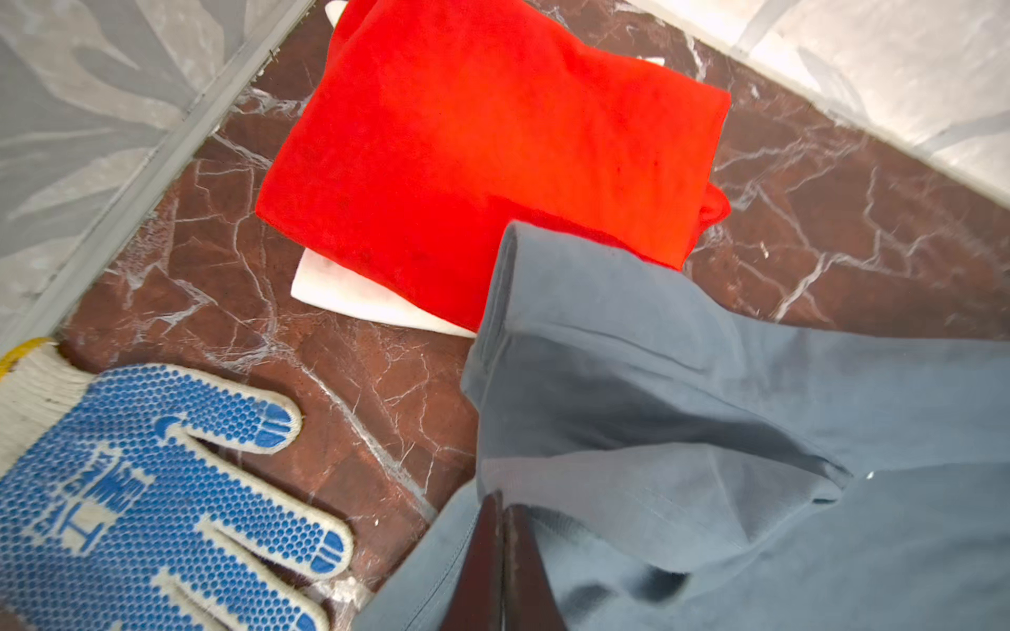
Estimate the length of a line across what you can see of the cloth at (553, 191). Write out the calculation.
Physical size: about 23.5 cm
Edges: (319, 85), (688, 253)
Apparent size = sqrt((688 - 319)^2 + (253 - 85)^2) = 405 px
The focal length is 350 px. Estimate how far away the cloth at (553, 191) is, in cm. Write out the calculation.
Depth = focal length * physical size / apparent size = 350 * 23.5 / 405 = 20.3 cm
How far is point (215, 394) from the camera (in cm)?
19.8
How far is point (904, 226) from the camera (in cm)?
30.2
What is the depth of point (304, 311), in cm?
22.4
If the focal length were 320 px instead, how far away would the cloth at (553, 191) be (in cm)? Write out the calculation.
Depth = focal length * physical size / apparent size = 320 * 23.5 / 405 = 18.6 cm
